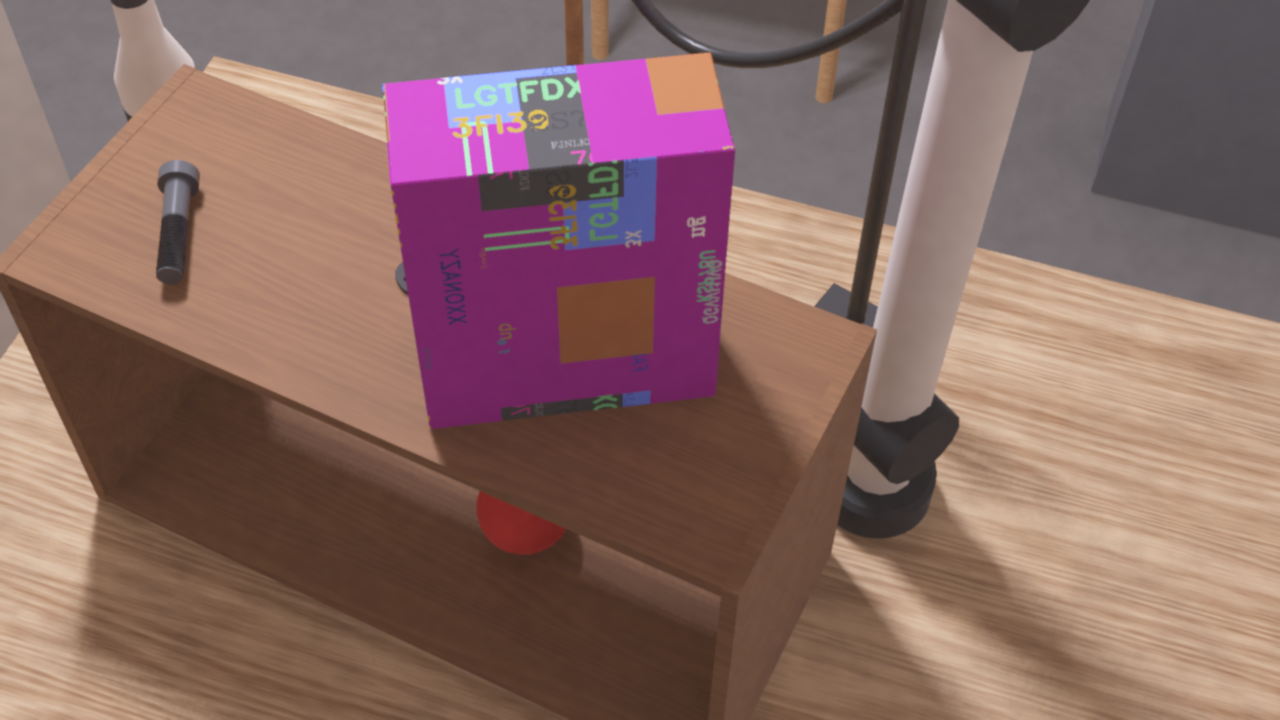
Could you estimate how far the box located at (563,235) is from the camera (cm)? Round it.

Roughly 81 centimetres.

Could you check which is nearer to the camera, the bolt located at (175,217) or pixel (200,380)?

The bolt located at (175,217) is closer to the camera.

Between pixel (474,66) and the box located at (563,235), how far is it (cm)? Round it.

I'd say 200 centimetres.

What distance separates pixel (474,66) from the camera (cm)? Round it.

Looks like 275 centimetres.

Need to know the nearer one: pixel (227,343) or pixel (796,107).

That's pixel (227,343).

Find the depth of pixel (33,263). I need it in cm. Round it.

It's roughly 99 centimetres from the lens.

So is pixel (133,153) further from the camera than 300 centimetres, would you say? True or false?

false

